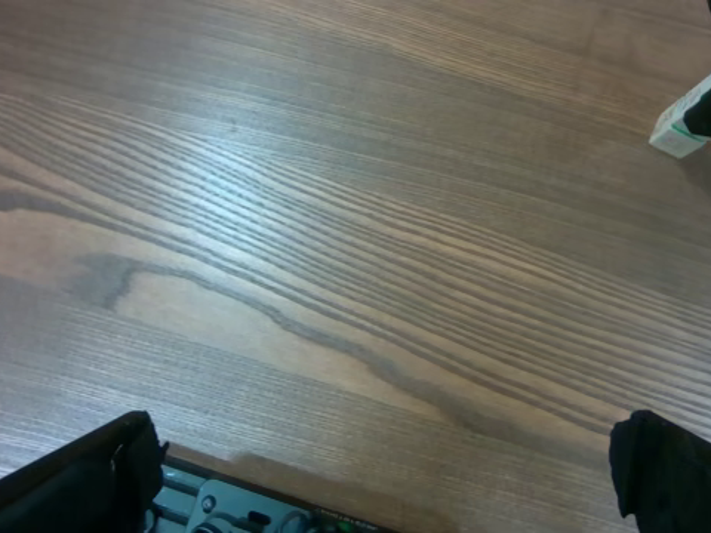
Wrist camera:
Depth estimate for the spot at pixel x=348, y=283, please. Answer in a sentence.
From the viewpoint of this photo, the spot at pixel x=348, y=283 is 370 millimetres away.
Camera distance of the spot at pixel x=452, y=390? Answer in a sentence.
The spot at pixel x=452, y=390 has a depth from the camera of 352 millimetres.
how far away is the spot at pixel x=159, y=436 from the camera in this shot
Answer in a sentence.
The scene depth at the spot at pixel x=159, y=436 is 363 millimetres.
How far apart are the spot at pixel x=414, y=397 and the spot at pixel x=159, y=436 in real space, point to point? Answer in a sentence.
distance from the spot at pixel x=414, y=397 to the spot at pixel x=159, y=436 is roughly 189 millimetres
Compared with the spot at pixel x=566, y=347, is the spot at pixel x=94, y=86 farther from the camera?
Yes
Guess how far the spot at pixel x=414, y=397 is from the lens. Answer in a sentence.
The scene depth at the spot at pixel x=414, y=397 is 353 millimetres.
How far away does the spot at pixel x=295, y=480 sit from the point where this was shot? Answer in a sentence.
From the lens, the spot at pixel x=295, y=480 is about 350 millimetres away.
